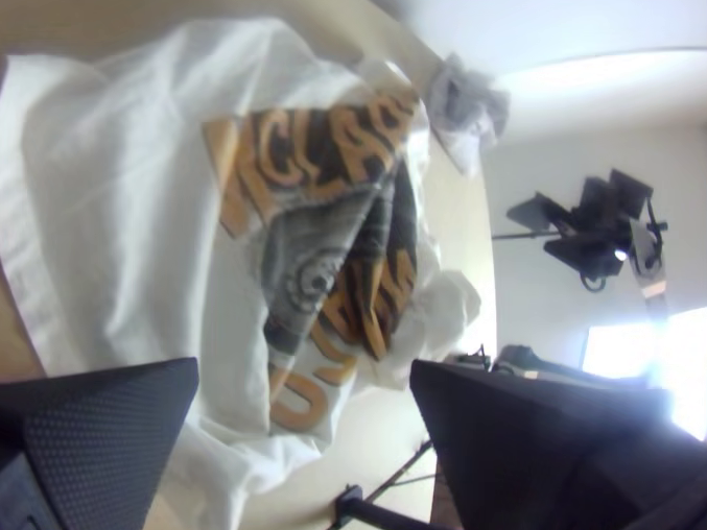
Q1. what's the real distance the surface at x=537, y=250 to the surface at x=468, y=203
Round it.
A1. 88 centimetres

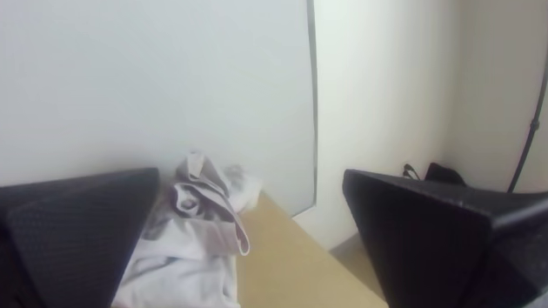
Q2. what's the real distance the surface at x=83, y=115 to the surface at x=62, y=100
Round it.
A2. 6 centimetres

